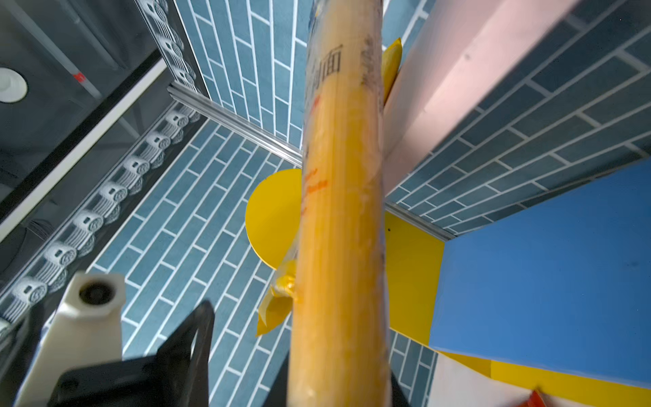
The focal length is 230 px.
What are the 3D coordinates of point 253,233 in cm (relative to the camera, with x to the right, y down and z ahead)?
(-13.5, 3.4, 39.9)

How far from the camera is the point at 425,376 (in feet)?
2.00

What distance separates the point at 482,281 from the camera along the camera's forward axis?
1.192 ft

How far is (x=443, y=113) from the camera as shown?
2.91 inches

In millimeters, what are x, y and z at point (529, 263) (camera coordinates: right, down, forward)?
(263, 62, 305)

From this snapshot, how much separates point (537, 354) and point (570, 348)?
3.3 cm

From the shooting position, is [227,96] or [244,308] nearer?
[244,308]

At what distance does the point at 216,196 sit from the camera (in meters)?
0.62

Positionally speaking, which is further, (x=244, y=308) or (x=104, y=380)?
(x=244, y=308)

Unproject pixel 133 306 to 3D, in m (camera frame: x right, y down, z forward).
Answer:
(-0.441, 0.193, 0.510)

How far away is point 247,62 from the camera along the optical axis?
0.48 m

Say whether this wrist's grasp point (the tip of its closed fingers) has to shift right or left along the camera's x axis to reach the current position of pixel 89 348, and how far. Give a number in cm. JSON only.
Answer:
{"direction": "left", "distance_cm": 17.0}

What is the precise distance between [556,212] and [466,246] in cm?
15.0

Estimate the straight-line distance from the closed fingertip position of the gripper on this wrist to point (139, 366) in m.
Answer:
0.15

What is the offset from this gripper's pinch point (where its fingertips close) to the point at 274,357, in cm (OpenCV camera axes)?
(-13.4, 27.0, 44.9)

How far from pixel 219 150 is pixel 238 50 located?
0.896 ft

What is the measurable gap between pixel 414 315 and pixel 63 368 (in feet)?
1.43

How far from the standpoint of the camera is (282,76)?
47.0cm

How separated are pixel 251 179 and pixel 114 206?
0.32 metres

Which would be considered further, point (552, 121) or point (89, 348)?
point (552, 121)

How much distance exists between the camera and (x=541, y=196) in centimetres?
44.6

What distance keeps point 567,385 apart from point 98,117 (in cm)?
241.4

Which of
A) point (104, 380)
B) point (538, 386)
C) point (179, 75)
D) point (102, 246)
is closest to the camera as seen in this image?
point (104, 380)

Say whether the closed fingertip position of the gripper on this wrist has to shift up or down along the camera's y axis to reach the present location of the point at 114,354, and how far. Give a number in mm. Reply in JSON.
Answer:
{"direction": "down", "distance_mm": 49}

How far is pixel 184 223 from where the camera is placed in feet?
1.91

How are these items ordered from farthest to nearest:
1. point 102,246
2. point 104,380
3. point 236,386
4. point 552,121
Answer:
point 102,246, point 552,121, point 104,380, point 236,386

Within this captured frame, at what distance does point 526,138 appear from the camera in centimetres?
36.5
